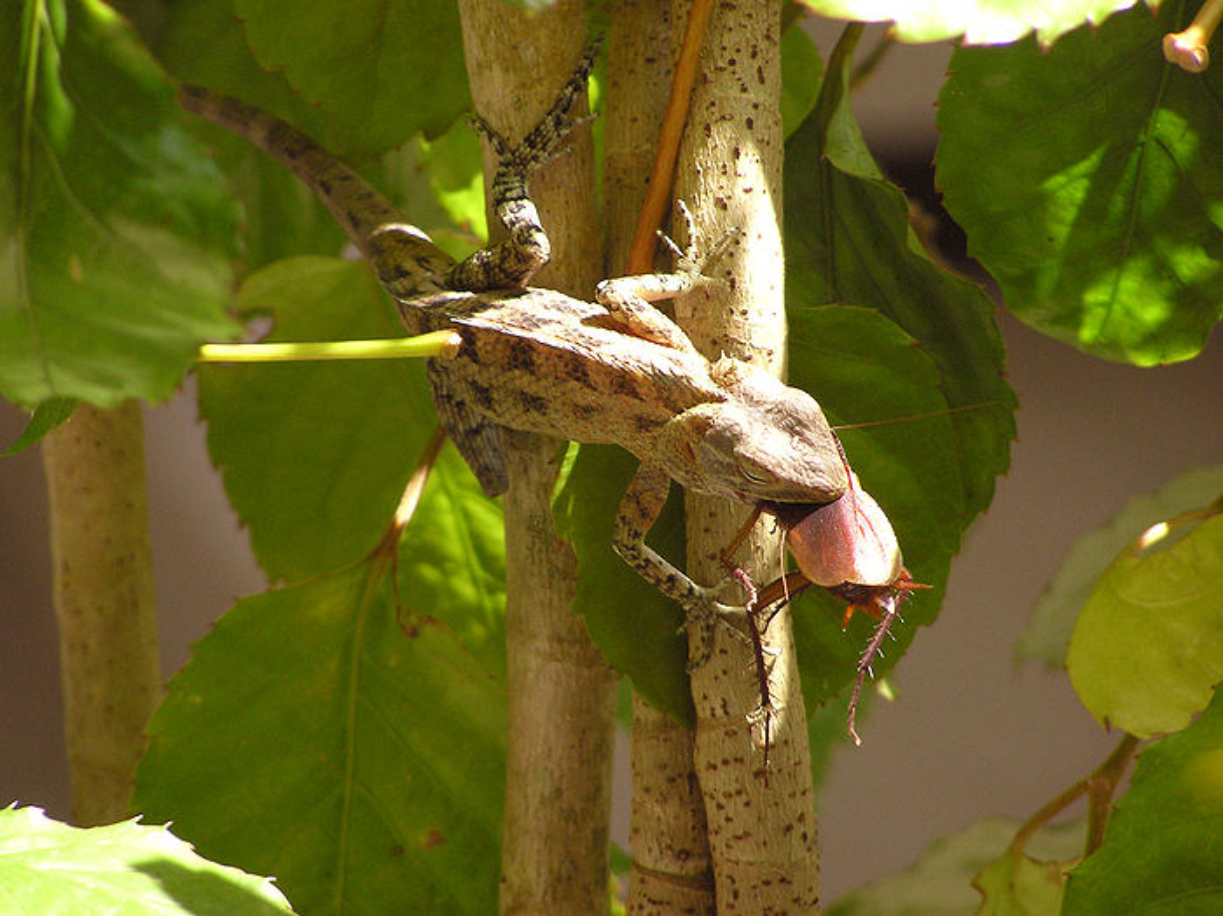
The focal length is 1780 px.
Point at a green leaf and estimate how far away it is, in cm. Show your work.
Position in the image: (884, 366)
Edges: (842, 41), (895, 659)
Size in the image = sqrt((895 - 842)^2 + (659 - 41)^2) = 620 px
Actual size: about 7.4 cm
Distance = focal length * actual size / size in the image = 1780 * 7.4 / 620 = 21.2 cm
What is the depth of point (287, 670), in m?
0.216
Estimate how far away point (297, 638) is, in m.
0.217
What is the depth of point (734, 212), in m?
0.179
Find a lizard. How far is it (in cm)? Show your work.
Position in the image: (573, 350)
Edges: (186, 88), (825, 502)
Size in the image = sqrt((825 - 186)^2 + (502 - 88)^2) = 761 px
Actual size: about 9.1 cm
Distance = focal length * actual size / size in the image = 1780 * 9.1 / 761 = 21.3 cm
